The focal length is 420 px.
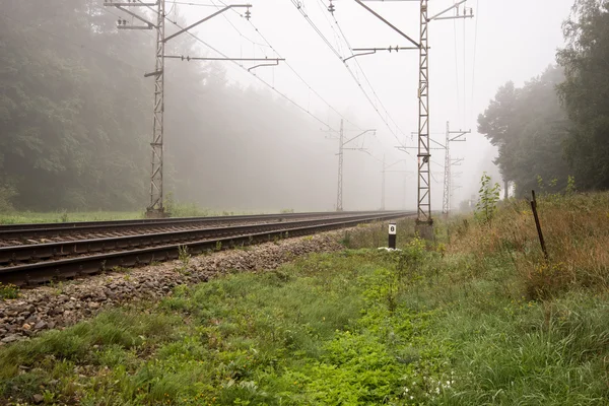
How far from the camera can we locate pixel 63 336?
14.9ft

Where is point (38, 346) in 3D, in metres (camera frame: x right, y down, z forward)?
(-2.72, 1.47, 4.27)

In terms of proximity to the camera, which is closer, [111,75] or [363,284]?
[363,284]

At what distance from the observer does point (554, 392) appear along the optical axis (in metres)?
3.64

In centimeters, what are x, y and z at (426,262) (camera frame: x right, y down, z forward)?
(317, 154, 1083)

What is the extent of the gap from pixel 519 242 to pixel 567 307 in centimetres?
491

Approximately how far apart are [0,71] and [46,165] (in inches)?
257

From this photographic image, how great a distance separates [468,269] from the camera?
8.65 m

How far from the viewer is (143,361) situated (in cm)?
448

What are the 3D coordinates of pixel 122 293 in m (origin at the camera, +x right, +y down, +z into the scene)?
(-2.82, 1.41, 6.48)

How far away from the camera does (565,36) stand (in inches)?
1307

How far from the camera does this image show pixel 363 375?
14.9 ft

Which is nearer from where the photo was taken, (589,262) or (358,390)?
(358,390)

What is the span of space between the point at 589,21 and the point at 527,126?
1731 centimetres

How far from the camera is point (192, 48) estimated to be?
61.5 meters

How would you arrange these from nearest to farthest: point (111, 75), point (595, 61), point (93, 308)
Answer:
point (93, 308), point (595, 61), point (111, 75)

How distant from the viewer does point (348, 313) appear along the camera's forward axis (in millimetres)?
6875

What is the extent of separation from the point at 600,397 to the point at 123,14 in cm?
4951

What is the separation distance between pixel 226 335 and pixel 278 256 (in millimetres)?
5731

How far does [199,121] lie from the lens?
2388 inches

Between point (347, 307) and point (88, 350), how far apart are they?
3996 millimetres

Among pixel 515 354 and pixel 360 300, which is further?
pixel 360 300

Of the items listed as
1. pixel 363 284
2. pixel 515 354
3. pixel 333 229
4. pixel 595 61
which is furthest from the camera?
pixel 595 61
